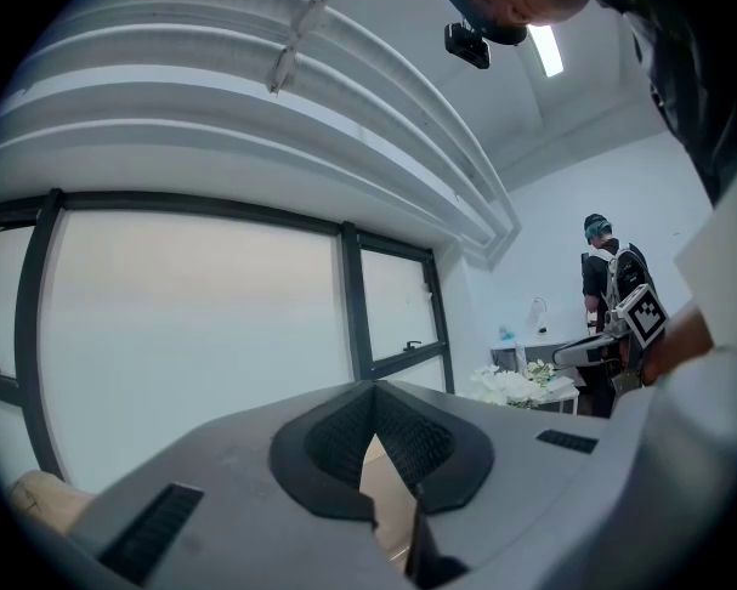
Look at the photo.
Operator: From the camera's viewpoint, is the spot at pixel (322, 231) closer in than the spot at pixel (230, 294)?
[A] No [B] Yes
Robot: A
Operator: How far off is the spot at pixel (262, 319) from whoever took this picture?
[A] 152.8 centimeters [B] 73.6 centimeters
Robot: B
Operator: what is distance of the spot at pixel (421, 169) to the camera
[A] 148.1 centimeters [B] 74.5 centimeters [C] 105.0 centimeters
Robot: C
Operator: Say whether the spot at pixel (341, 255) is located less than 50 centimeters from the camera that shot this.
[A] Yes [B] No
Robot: B
